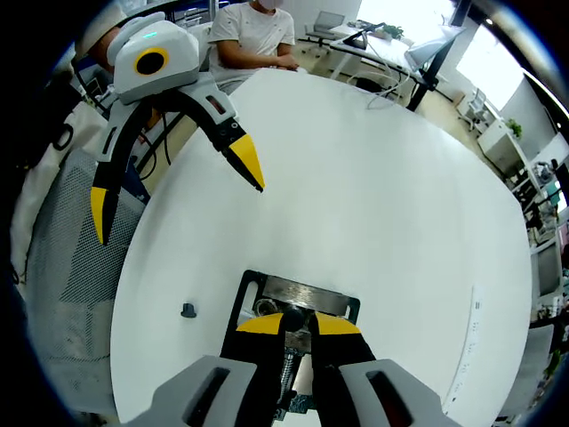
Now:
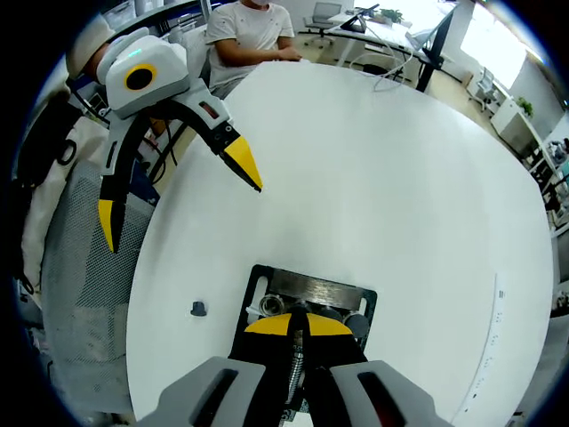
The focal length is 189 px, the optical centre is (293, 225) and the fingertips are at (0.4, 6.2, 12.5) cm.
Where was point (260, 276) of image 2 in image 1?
[251, 281]
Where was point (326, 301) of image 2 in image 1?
[315, 306]
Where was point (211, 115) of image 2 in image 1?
[217, 110]
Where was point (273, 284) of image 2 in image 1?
[266, 289]
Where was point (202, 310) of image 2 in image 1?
[192, 312]
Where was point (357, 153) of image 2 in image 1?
[349, 167]
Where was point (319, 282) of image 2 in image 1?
[309, 289]
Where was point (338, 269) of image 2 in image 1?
[326, 276]
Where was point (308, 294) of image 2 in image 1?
[299, 299]
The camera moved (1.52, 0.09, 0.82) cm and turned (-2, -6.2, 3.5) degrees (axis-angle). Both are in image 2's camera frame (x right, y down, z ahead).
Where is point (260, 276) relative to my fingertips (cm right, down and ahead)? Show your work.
Match in image 1: (251, 281)
Lens distortion: small
Corrected for the turn = (251, 281) rotated by (2, 6.2, -3.5) degrees = (276, 275)
Shift in x = 276 - 260 = 16 px
Pixels from centre = 276 - 293 = -17 px
Depth = (focal length * move right - pixels from centre * move ahead) / shift = (189 * 1.52 - (-17) * 0.82) / 16 = (287.28 - (-13.94)) / 16 = 301.22 / 16 = 18.8 cm
Right of the camera ≈ -3.4 cm
Down from the camera ≈ 5.2 cm
Offset = (right, down, depth) - fingertips = (-3.4, 5.2, 18.8) - (0.4, 6.2, 12.5) = (-3.8, -1.0, 6.3) cm
Between the fingers? no
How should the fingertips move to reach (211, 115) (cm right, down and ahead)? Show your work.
Match in image 1: (217, 110)
Lens distortion: too large to triangulate
Depth by eye ≈ 13.7 cm
Right of the camera ≈ -7.5 cm
Down from the camera ≈ -10.0 cm
Offset = (right, down, depth) - fingertips = (-7.5, -10.0, 13.7) - (0.4, 6.2, 12.5) = (-7.9, -16.2, 1.2) cm
Between the fingers? no
